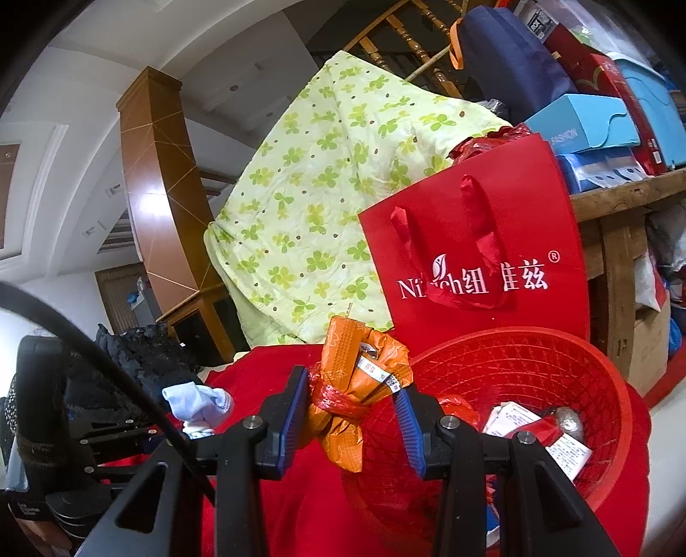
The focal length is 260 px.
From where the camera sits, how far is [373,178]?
2.760ft

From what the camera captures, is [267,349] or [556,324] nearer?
[556,324]

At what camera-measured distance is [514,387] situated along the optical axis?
25.2cm

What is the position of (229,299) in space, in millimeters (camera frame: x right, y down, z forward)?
(-654, -13, 1359)

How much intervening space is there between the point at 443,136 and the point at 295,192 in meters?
0.82

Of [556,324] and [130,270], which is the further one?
[130,270]

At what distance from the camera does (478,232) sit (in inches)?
11.11

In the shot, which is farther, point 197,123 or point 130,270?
point 130,270

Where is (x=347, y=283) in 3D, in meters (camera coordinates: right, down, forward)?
(0.003, -0.081, 1.142)

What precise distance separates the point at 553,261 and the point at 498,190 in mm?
102

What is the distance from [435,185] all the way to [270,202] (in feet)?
3.59

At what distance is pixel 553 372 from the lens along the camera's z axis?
8.06 inches

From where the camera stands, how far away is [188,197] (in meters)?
1.27

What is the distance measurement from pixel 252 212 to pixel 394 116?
857mm

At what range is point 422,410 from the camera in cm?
8.8

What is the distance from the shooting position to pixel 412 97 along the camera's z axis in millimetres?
702

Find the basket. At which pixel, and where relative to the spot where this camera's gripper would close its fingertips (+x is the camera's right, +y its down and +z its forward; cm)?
(535, 355), offset (20.0, 2.0, 9.6)

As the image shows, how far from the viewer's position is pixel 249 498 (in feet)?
0.16
